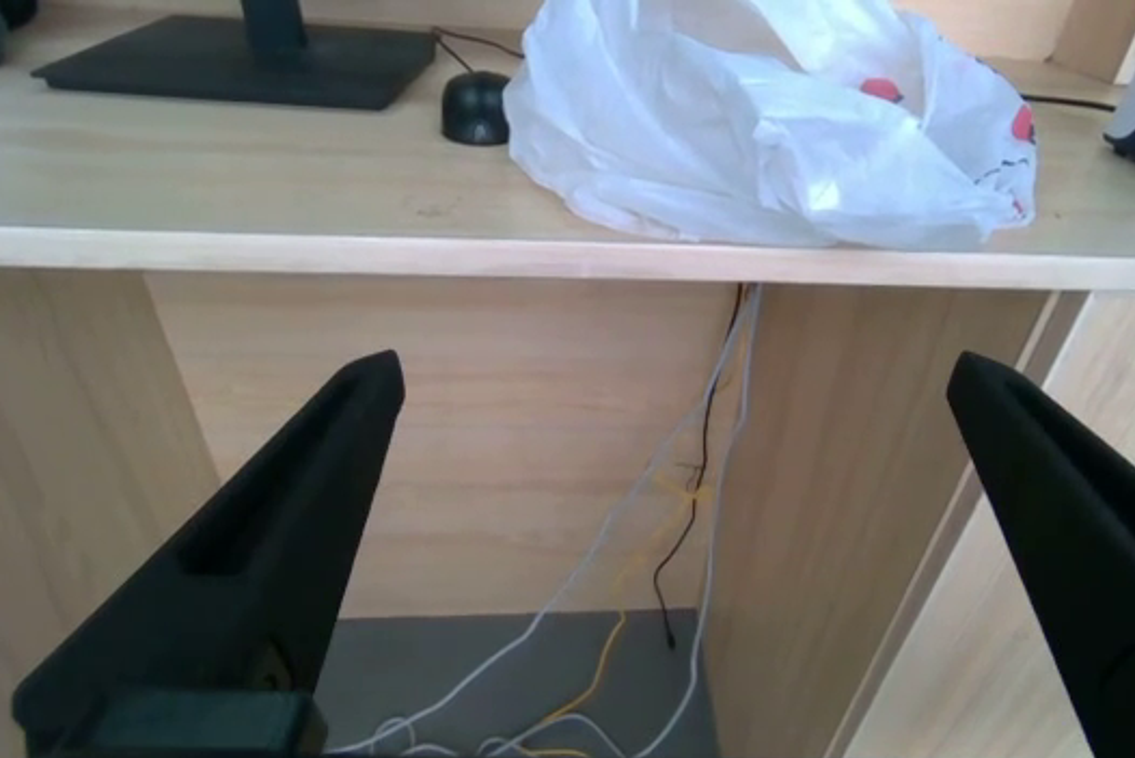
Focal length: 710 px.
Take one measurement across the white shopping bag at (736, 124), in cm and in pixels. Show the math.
Physical size ≈ 28.9 cm
Edge pixels: (510, 124), (1030, 124)
Size in pixels = 1030 - 510 = 520 px
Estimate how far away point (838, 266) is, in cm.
34.3
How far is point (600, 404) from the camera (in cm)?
90.7
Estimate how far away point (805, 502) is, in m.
0.707
